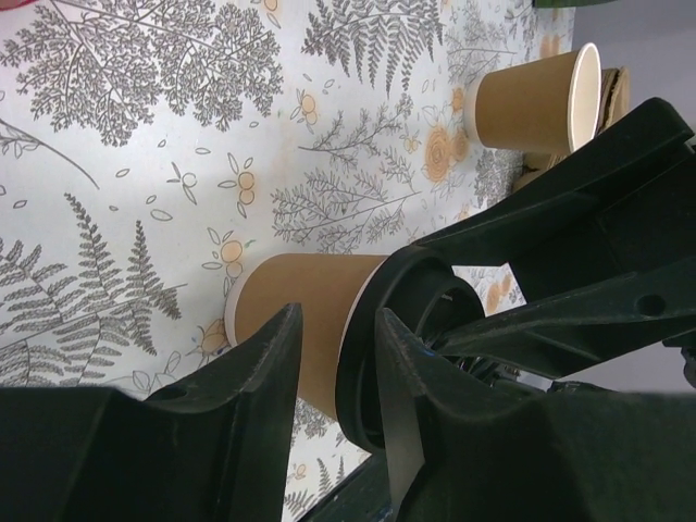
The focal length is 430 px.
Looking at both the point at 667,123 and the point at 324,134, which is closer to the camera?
the point at 667,123

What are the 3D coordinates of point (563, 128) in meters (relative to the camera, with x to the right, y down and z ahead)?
(0.171, -0.104, 0.322)

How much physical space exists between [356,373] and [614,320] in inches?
3.95

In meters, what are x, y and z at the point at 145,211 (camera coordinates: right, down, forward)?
(-0.083, -0.023, 0.181)

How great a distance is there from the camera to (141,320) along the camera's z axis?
187mm

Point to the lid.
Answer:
(419,326)

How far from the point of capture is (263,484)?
81mm

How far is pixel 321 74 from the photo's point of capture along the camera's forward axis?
24.4 centimetres

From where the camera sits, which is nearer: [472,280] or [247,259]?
[247,259]

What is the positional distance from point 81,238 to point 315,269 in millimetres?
93

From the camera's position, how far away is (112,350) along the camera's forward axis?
0.179 metres

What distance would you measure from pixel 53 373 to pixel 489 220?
0.187 metres

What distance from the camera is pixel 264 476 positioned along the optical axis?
0.082m

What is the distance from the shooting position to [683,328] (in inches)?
6.41

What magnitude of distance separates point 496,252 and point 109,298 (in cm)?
17.4

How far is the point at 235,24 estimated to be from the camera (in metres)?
0.199

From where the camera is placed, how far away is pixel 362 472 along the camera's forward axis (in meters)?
0.349

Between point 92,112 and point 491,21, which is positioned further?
point 491,21
